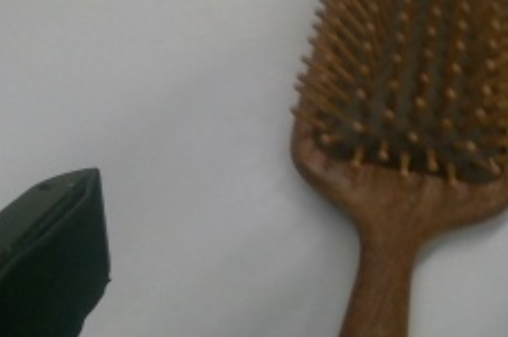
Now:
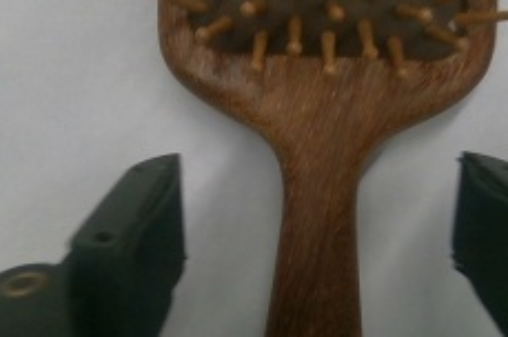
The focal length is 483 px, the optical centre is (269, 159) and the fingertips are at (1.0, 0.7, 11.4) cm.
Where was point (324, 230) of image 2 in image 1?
[386, 285]
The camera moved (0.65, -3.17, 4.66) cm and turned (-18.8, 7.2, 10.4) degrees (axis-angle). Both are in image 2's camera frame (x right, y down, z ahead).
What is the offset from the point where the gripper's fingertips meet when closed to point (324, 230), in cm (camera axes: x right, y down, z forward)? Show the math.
Match in image 1: (386, 285)
Lens distortion: small
Without the rotation = (386, 285) rotated by (18.8, -7.2, -10.4) degrees = (327, 107)
Parallax in y = 107 - 230 = -123 px
Pixels from centre = 107 - 159 = -52 px
Depth = (focal length × move down - pixels from centre × move ahead) / parallax = (483 × (-3.17) - (-52) × 4.66) / (-123) = (-1531.11 - (-242.32)) / (-123) = -1288.79 / (-123) = 10.5 cm
Right of the camera = (x - centre x) × depth / focal length = (324 - 269) × 10.5 / 483 = 1.2 cm
Down from the camera = (y - centre y) × depth / focal length = (230 - 159) × 10.5 / 483 = 1.5 cm
From the fingertips = (right, down, depth) - fingertips = (1.2, 1.5, 10.5) - (1.0, 0.7, 11.4) = (0.2, 0.8, -0.9) cm
Between the fingers? yes
